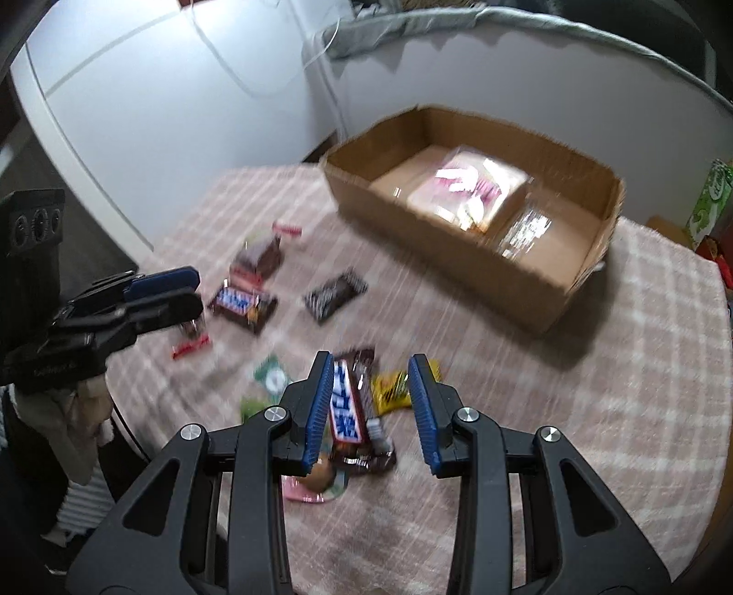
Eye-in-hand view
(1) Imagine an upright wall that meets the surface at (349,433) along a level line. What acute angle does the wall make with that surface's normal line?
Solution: 7 deg
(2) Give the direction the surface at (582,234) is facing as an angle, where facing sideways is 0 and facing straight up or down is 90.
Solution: 87 deg
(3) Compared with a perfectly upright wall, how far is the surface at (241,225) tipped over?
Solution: 90 deg
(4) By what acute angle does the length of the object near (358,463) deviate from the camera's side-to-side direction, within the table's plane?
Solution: 7 deg
